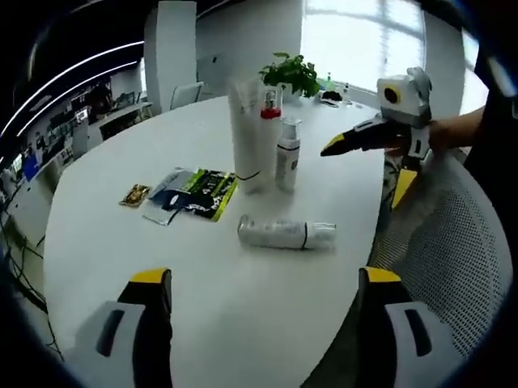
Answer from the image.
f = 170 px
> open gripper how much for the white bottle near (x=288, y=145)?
3.2 centimeters
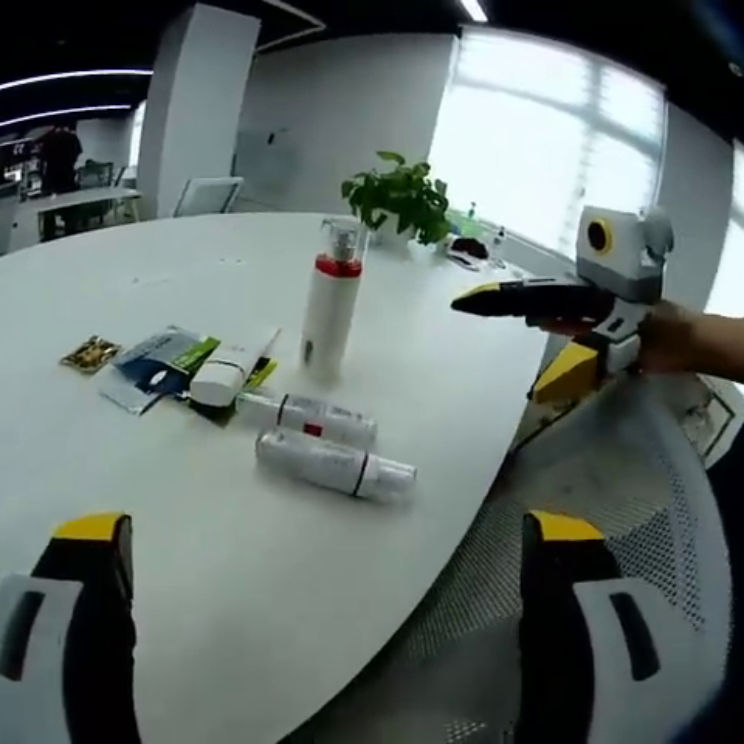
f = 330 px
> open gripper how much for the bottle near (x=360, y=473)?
3.3 centimeters
